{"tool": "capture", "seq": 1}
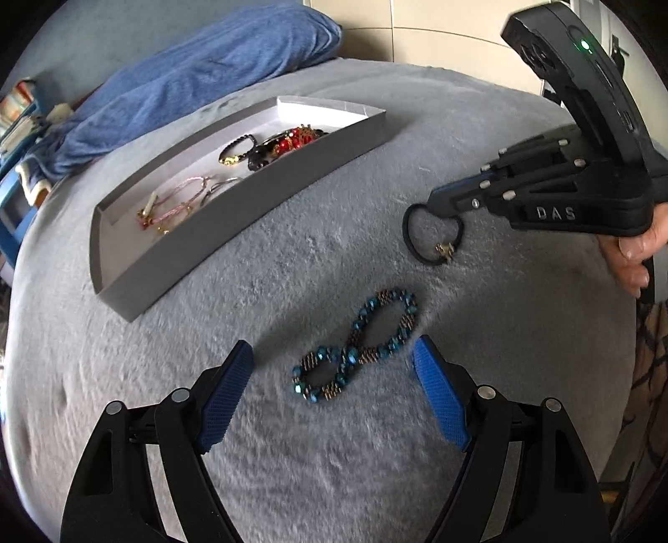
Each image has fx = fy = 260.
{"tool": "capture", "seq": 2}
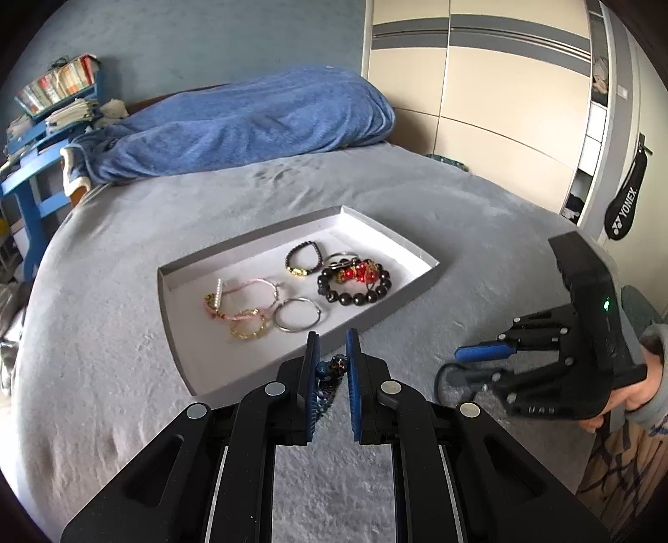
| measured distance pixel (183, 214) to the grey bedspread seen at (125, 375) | 37 centimetres |
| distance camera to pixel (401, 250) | 34 centimetres |
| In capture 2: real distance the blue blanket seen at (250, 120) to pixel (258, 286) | 80 centimetres |
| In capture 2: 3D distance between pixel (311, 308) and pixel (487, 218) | 46 centimetres |
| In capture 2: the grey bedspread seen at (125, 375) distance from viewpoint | 18 centimetres |
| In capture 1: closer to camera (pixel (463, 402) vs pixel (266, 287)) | Pixel (463, 402) |
